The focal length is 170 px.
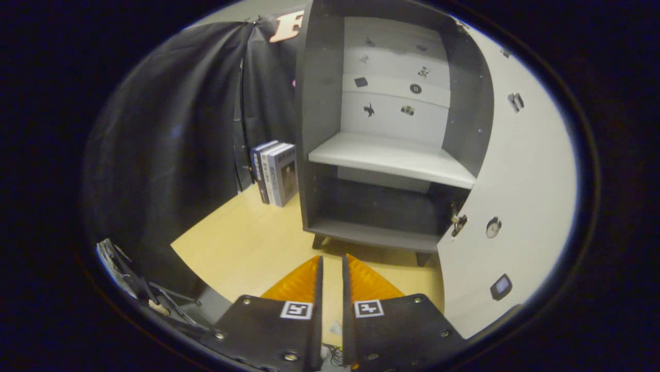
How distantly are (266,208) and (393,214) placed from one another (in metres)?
0.460

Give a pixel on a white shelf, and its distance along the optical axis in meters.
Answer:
(392, 157), 0.318 meters

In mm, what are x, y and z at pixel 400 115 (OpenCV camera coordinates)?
(208, -274, 443)

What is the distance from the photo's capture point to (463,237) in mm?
228

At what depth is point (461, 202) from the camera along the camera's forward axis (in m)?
0.286

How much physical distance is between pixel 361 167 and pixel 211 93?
80.0 centimetres

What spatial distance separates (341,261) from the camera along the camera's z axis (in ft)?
1.379

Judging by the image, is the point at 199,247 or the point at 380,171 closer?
the point at 380,171

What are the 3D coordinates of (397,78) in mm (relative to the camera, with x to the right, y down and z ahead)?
(195, -401, 376)

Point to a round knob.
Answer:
(493,228)

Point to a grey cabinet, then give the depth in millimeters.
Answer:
(320, 113), 324 millimeters

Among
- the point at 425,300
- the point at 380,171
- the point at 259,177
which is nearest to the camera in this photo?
the point at 425,300

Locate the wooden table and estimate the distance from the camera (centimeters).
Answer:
(248, 243), 46.3 centimeters

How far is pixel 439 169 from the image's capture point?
10.83 inches

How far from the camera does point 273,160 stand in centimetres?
53.5

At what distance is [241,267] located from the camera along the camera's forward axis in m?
0.378

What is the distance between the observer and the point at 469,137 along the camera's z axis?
0.269 m

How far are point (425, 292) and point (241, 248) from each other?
0.542 meters

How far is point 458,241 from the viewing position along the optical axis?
241 millimetres

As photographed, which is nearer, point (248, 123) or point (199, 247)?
point (199, 247)

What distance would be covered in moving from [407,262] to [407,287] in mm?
90
